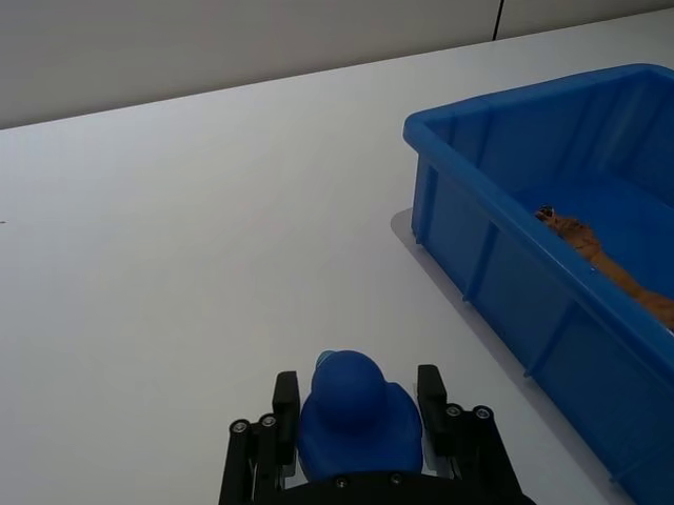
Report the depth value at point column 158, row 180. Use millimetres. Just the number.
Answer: 293
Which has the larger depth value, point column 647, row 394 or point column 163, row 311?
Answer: point column 163, row 311
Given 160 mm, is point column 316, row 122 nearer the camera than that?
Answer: No.
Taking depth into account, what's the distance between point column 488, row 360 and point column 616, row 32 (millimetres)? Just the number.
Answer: 528
